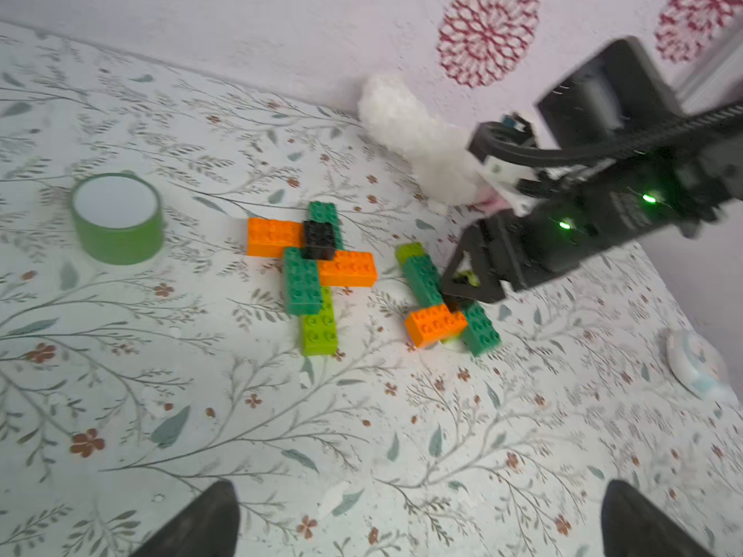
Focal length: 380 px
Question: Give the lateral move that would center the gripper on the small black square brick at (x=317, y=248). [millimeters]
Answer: Just about 107 mm to the left.

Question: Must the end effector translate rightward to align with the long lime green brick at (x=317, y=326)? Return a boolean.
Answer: false

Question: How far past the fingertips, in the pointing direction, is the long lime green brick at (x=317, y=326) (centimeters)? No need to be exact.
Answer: 25 cm ahead.

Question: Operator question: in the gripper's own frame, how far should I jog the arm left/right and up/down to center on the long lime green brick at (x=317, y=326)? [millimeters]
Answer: It's 104 mm to the left and 113 mm down in the gripper's frame.

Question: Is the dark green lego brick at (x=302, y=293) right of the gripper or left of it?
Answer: Left, that's it.

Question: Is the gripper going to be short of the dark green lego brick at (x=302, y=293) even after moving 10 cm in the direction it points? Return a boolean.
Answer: true

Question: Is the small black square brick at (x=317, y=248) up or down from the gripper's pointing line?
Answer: Go down.

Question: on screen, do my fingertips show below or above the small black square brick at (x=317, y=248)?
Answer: In the image, the fingertips are below the small black square brick at (x=317, y=248).

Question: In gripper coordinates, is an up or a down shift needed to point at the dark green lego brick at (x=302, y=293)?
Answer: To aim directly at the dark green lego brick at (x=302, y=293), the end effector must shift, in its own frame, down.

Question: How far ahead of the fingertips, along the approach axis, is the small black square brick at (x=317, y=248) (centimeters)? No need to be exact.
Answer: That'd be 29 cm.

